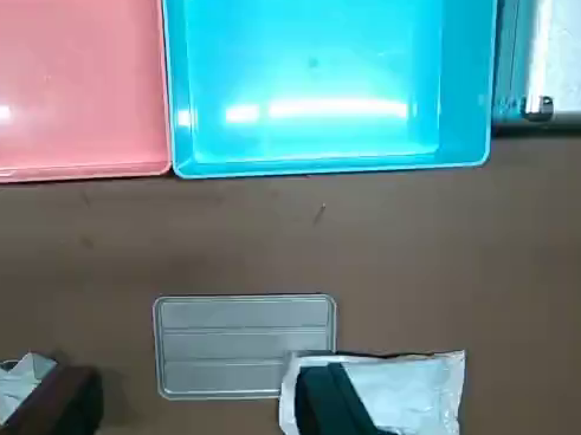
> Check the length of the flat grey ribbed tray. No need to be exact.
24 cm.
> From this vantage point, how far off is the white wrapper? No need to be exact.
60 cm.
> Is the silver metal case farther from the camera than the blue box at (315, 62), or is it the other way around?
The blue box.
